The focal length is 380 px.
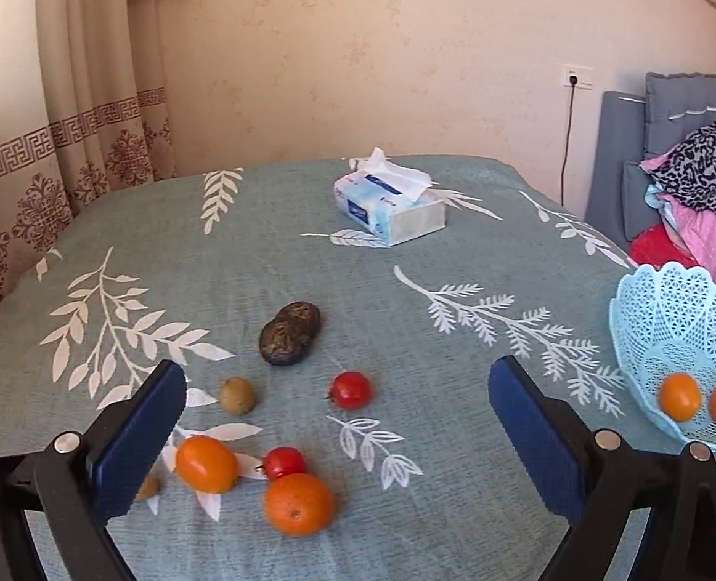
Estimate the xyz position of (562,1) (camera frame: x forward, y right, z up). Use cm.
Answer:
(98.7, 82.2, 108.2)

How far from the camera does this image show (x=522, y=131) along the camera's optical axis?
4.198ft

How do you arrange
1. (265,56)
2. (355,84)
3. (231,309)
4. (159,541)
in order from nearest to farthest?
1. (159,541)
2. (231,309)
3. (265,56)
4. (355,84)

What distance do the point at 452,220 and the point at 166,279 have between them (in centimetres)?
36.9

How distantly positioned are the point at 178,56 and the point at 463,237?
41.55 inches

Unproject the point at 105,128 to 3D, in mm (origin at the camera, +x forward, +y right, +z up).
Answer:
(664, -575, 357)

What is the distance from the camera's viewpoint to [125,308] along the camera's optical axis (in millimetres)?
345

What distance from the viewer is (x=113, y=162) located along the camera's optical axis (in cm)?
70.9

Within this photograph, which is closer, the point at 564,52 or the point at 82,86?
the point at 82,86

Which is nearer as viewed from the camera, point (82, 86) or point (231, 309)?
point (231, 309)

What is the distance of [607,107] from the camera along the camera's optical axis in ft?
4.058

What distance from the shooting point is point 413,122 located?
119.6 centimetres

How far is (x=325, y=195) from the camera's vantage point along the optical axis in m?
0.548

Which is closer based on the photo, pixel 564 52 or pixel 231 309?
pixel 231 309

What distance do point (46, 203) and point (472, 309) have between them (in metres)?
0.647

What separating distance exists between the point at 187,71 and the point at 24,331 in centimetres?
100.5

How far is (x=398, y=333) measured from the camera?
0.335 metres

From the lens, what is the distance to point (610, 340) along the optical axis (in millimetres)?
313

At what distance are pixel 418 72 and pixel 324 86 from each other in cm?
31.9

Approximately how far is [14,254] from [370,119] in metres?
1.083

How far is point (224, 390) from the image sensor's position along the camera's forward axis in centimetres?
25.6

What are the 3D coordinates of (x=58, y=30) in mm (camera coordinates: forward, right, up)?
(371, -506, 426)

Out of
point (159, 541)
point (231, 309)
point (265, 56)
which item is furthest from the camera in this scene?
point (265, 56)
